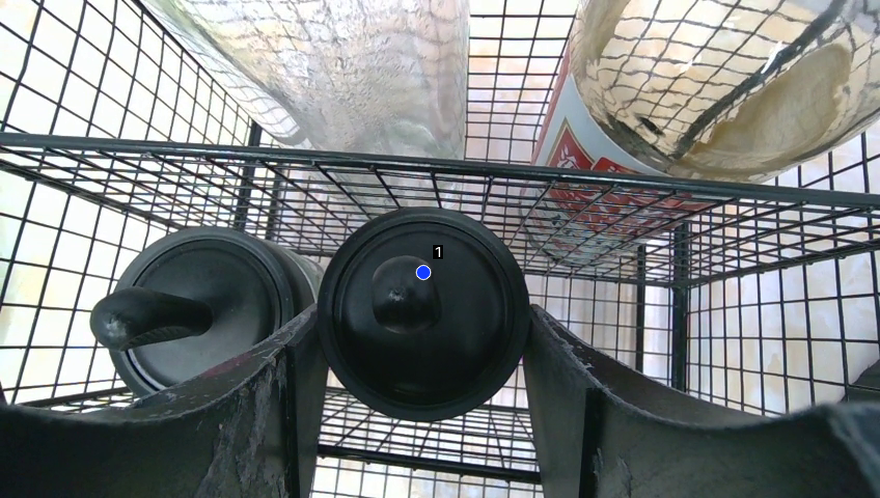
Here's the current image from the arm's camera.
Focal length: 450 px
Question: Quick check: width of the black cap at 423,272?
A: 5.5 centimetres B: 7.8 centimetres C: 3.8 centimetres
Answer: A

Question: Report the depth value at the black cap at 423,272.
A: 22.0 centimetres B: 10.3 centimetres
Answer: B

